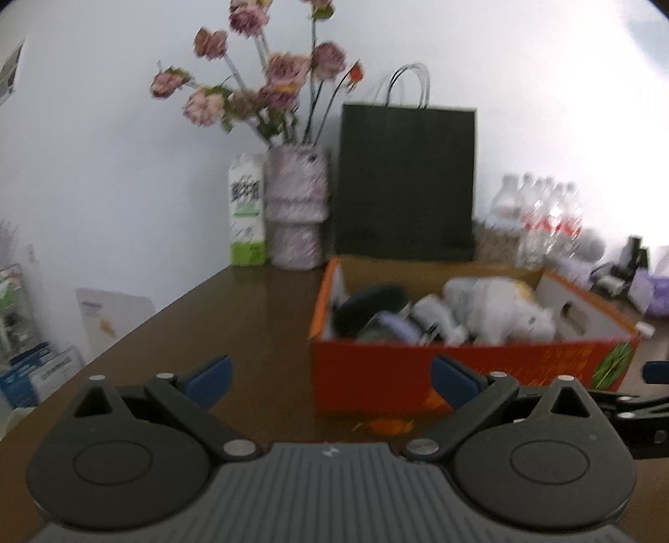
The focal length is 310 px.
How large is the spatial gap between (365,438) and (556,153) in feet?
2.406

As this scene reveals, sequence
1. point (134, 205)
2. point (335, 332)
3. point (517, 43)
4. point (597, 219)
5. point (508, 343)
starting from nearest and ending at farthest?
point (335, 332)
point (508, 343)
point (517, 43)
point (597, 219)
point (134, 205)

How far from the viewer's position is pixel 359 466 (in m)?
0.053

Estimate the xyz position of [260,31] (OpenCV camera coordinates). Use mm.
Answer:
(-116, -403, 379)

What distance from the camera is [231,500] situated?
0.042m

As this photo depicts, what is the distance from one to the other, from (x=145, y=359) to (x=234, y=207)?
0.390 metres

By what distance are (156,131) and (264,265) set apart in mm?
502

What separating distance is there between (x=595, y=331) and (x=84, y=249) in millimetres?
1314

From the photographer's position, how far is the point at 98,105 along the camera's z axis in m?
0.672

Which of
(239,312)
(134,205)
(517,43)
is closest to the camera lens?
(239,312)

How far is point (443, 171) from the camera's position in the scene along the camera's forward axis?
511 mm

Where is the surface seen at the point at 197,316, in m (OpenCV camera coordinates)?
(-0.186, 0.051, 0.404)

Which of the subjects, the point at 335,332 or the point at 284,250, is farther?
the point at 284,250

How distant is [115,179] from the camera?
739 mm

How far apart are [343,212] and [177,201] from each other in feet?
1.517

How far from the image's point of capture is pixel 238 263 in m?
0.638

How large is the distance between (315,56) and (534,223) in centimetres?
53.7

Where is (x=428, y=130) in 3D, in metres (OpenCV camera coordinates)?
(0.174, -0.269, 0.500)

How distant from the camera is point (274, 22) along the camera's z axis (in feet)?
1.799

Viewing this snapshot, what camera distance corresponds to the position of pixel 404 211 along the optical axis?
547 mm

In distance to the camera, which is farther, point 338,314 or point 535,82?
point 535,82

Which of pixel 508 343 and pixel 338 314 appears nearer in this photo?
pixel 338 314

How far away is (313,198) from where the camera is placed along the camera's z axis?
1.859 feet
